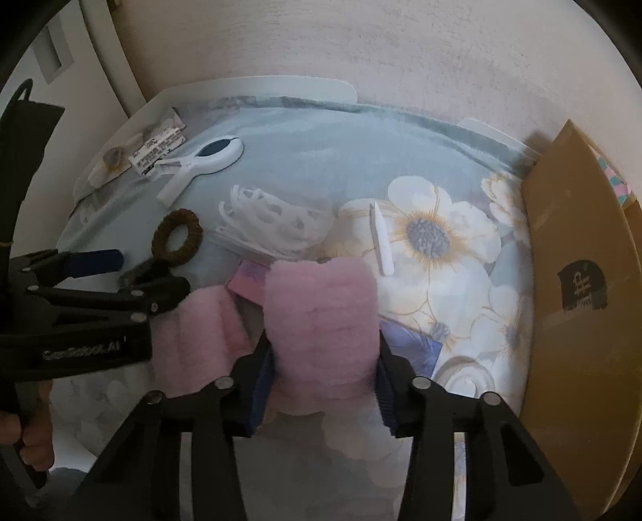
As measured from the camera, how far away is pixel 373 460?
0.362 feet

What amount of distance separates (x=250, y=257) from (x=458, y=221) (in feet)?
0.512

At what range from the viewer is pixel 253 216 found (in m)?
0.170

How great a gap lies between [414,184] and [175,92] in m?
0.288

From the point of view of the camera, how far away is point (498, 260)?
0.511ft

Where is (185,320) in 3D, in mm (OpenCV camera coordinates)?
(-74, 28, 119)

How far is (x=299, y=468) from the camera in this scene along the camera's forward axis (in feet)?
0.359

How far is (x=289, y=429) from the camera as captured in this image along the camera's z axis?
120 millimetres

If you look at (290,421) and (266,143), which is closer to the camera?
(290,421)

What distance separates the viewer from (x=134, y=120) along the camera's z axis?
182 mm

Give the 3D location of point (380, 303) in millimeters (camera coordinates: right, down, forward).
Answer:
(37, 20, 147)

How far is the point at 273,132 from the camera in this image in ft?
0.647

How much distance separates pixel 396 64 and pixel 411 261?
18.3 cm

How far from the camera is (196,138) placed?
0.202 meters

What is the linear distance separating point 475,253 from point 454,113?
0.147m

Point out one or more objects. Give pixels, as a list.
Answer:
- brown cardboard box (582, 281)
- fluffy pink plush band (321, 329)

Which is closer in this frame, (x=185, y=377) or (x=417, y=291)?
(x=185, y=377)

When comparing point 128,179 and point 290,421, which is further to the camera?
point 128,179
